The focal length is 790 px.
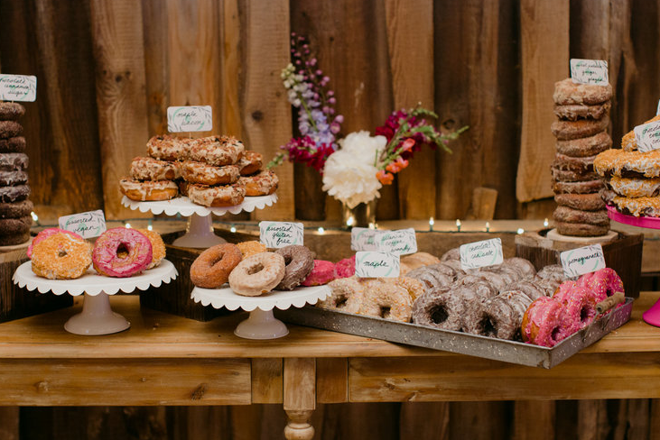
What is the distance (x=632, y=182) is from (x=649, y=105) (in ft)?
3.40

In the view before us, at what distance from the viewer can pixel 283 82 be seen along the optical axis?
9.66 feet

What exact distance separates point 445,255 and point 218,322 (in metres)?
0.77

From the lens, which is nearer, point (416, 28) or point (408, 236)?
point (408, 236)

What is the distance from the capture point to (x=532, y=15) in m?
2.95

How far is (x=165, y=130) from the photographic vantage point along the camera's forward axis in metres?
2.99

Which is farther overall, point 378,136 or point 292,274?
point 378,136

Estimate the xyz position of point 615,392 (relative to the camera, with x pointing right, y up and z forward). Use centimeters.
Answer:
(79, -48, 221)

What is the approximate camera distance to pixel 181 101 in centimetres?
296

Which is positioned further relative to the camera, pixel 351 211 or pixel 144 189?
pixel 351 211

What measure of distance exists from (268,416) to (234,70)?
137 centimetres

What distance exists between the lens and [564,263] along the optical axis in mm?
2232

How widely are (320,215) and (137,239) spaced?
3.56ft

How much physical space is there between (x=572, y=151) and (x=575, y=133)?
0.05 m

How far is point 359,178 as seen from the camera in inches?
108

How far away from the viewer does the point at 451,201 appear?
122 inches

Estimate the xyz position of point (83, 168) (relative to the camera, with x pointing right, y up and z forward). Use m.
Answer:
(-0.95, 0.20, 3.01)

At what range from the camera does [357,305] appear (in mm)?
2206

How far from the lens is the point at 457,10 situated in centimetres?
297

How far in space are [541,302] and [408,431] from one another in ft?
4.54

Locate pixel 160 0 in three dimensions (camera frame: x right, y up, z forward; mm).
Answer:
(-629, 815, 2915)
